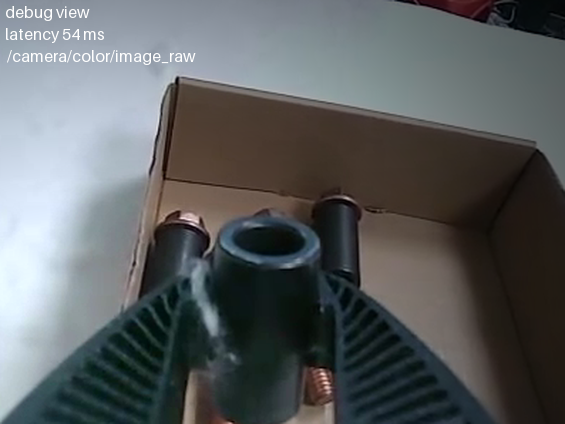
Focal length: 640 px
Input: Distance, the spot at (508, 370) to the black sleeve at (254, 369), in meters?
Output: 0.159 meters
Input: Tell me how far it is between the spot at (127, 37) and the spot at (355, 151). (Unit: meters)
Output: 0.159 meters
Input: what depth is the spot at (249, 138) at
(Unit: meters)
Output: 0.265 meters
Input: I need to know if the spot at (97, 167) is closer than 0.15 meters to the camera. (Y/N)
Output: N
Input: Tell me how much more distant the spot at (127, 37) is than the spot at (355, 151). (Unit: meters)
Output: 0.081 meters
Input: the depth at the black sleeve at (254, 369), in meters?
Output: 0.129 meters
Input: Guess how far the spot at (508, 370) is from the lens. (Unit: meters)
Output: 0.254 meters
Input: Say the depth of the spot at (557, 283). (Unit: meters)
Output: 0.250 meters
